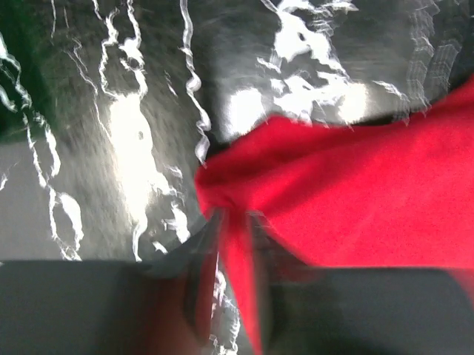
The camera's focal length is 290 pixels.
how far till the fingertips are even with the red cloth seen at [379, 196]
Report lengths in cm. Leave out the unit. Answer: 3.2
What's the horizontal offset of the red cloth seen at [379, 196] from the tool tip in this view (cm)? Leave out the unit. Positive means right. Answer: 9.4
